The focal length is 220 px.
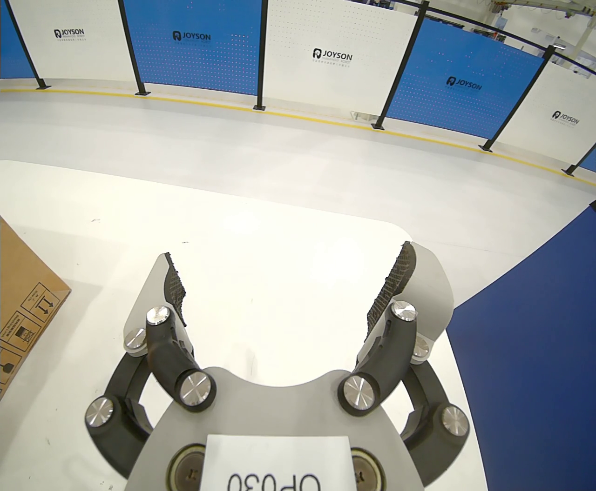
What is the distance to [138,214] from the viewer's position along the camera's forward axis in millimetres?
423

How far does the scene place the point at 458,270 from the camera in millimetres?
1239

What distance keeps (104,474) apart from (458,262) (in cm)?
165.6

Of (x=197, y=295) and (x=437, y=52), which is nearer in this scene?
(x=197, y=295)

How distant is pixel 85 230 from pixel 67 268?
0.253 feet

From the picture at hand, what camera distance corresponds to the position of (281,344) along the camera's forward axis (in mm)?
301

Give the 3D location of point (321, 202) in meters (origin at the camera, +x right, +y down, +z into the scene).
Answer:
(0.269, -0.272, 1.515)

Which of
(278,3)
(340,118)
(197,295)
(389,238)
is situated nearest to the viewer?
(197,295)

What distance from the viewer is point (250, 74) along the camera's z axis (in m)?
2.237

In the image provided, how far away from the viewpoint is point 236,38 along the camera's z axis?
2028mm

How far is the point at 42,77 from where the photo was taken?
2.374 metres

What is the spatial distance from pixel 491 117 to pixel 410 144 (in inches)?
39.42

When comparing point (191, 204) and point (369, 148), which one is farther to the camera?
point (369, 148)

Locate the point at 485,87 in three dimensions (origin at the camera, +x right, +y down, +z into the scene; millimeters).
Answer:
(2135, -1622, 2029)

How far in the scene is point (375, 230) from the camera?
46.3cm

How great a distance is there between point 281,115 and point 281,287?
252.5cm

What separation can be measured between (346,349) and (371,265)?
16.2 cm

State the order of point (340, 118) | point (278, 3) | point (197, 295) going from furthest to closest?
point (340, 118) > point (278, 3) > point (197, 295)

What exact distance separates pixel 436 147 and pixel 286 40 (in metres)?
1.914

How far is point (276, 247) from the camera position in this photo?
407 millimetres

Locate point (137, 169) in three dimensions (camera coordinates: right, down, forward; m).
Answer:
(-0.994, -0.519, 1.559)

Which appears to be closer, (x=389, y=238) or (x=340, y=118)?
(x=389, y=238)

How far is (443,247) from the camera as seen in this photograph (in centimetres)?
135.2
